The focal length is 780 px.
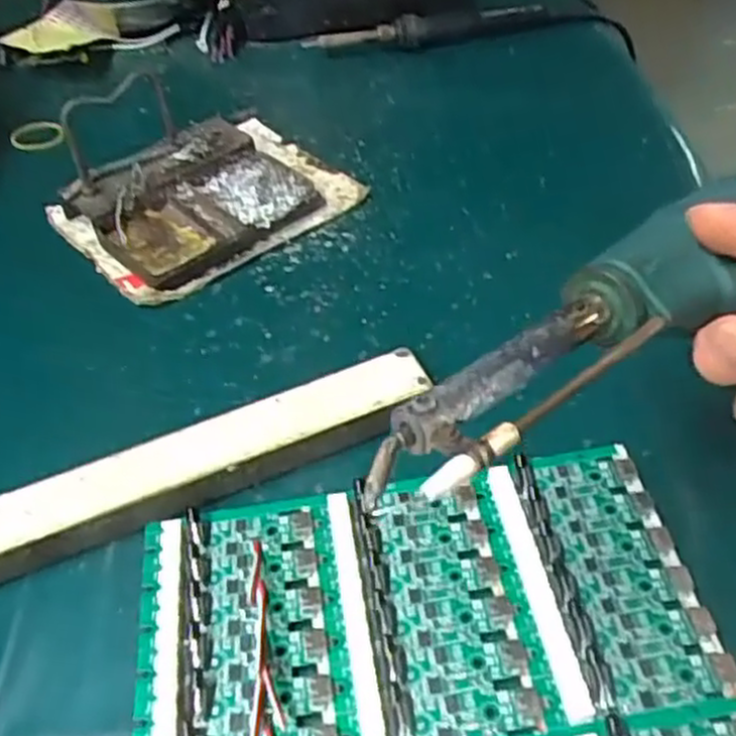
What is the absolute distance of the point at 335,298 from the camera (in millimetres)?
394

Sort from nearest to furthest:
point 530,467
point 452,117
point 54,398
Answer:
point 530,467
point 54,398
point 452,117

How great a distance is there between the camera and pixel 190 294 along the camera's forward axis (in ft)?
1.303

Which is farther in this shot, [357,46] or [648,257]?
[357,46]

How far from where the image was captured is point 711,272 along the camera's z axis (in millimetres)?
237

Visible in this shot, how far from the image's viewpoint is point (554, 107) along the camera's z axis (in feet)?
1.760

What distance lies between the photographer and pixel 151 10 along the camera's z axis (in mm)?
601

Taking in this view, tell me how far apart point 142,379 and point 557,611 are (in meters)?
0.210

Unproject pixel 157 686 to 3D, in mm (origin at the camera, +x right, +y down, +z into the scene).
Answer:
(-69, 104, 254)

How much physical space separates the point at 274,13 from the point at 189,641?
485 mm

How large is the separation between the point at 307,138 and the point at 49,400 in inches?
9.58

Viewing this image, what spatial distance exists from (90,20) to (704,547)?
577 millimetres

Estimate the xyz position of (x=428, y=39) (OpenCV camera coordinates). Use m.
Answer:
(0.045, -0.240, 0.570)

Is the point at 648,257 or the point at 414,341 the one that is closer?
the point at 648,257

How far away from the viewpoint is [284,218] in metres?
0.422

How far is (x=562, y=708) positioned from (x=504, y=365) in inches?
4.38

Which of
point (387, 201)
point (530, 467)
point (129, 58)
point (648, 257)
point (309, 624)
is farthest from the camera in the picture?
point (129, 58)

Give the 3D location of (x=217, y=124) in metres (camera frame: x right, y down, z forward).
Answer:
(-0.091, -0.148, 0.472)

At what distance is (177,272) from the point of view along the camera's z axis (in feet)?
1.282

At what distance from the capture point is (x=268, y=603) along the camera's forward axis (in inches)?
10.78

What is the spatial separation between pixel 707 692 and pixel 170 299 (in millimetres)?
289

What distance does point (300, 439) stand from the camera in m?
0.308

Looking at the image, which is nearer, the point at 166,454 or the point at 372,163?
the point at 166,454
